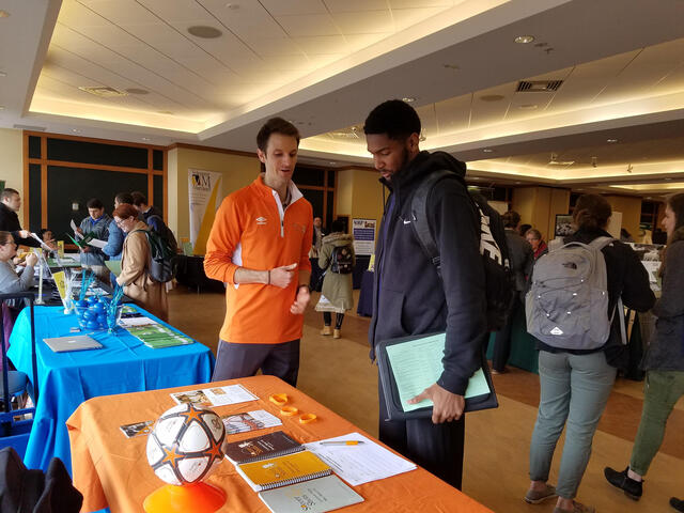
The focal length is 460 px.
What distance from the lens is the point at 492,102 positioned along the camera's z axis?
21.5 ft

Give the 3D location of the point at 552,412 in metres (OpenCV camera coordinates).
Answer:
(0.99, 0.73, 2.17)

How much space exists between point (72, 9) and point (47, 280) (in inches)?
96.5

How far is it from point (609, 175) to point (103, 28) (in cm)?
1178

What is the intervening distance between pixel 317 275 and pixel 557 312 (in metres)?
7.15

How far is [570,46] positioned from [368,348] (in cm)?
337

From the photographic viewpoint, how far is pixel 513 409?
3414 mm

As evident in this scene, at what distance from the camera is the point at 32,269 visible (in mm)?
3148

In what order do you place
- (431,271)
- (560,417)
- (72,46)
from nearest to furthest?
(431,271)
(560,417)
(72,46)

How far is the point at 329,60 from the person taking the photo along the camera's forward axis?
17.3 ft

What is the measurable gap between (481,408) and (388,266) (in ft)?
1.48

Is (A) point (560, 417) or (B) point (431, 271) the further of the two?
(A) point (560, 417)

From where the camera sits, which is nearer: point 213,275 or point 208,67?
point 213,275

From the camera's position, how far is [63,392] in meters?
1.78

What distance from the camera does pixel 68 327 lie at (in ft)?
8.10

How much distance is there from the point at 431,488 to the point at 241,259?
3.85 feet

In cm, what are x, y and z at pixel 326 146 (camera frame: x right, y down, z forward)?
(-34, -240, 1004)

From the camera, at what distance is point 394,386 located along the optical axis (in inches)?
45.9

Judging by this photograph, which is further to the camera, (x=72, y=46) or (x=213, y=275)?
(x=72, y=46)

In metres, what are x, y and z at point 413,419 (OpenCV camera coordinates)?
(0.19, 0.43, 1.22)

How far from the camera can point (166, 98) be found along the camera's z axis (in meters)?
7.10

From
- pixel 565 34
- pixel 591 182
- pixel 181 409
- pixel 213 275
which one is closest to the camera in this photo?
pixel 181 409

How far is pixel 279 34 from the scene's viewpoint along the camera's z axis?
179 inches
